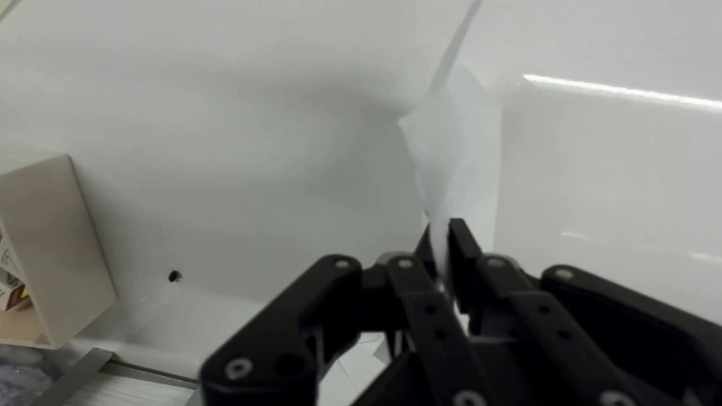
distance from the spot at [13, 276] to the white paper sheet at [465, 146]?
(a) 0.179 m
(b) 0.366 m
(b) 0.366 m
What's the z-distance of the spot at [202, 305] from the camera?
(a) 0.131 m
(b) 0.347 m
(c) 0.213 m
(b) 0.347 m
Looking at this photo, what's the depth of the white paper sheet at [465, 146]?
(a) 0.166 m
(b) 1.504 m
(c) 0.346 m
(d) 0.722 m
(a) 0.166 m
The spot at [625, 199] vs the spot at [54, 363], which is nearer the lens?
(a) the spot at [54, 363]
(b) the spot at [625, 199]
(b) the spot at [625, 199]
How distant is the spot at [199, 326] from the spot at [7, 18]?
(a) 0.136 m
(b) 0.262 m
(b) 0.262 m
the spot at [7, 18] further from lens than the spot at [13, 276]
(a) No
(b) Yes
(a) No
Between the spot at [199, 326] and the spot at [202, 26], which is nearer the lens?
(a) the spot at [199, 326]
(b) the spot at [202, 26]
(b) the spot at [202, 26]
